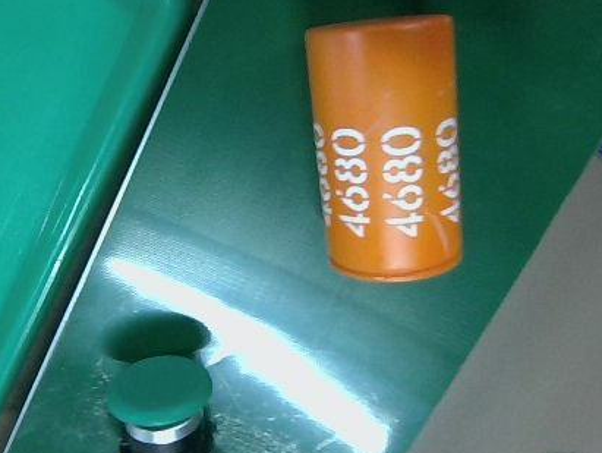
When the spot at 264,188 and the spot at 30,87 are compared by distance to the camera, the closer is the spot at 264,188.
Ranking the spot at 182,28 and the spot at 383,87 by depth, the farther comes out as the spot at 182,28.
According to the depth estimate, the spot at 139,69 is 10.7 inches from the camera.
